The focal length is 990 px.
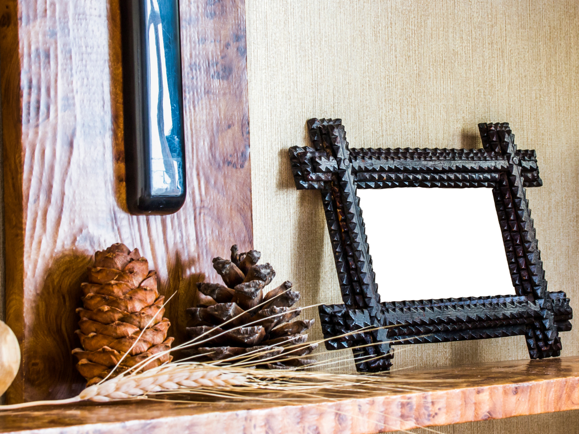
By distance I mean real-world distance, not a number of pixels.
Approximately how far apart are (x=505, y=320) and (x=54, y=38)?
0.52 metres

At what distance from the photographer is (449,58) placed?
1111 mm

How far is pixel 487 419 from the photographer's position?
2.46 ft

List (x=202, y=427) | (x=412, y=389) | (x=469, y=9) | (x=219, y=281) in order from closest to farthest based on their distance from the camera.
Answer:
(x=202, y=427), (x=412, y=389), (x=219, y=281), (x=469, y=9)

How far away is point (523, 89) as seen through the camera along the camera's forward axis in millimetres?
1166

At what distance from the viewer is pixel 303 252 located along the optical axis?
1.01 metres

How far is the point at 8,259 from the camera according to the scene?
0.84 meters

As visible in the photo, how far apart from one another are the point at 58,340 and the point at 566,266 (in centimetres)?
64

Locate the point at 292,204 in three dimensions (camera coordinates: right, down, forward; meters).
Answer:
(0.00, -0.01, 1.01)

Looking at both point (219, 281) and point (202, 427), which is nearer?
point (202, 427)

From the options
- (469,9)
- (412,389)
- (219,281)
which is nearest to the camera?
(412,389)

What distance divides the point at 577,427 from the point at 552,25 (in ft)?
1.62

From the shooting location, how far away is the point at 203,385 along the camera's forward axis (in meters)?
0.71

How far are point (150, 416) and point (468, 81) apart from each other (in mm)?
640

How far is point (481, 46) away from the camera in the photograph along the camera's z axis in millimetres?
1139

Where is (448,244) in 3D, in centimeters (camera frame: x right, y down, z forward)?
(16, 3, 102)

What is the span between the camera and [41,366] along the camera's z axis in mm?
814

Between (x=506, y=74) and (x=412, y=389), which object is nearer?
(x=412, y=389)

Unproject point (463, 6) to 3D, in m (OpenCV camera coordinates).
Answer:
(0.20, -0.24, 1.13)

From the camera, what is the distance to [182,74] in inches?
35.0

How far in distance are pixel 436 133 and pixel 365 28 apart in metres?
0.14

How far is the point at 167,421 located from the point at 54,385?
0.23 meters

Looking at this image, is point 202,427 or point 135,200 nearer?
point 202,427
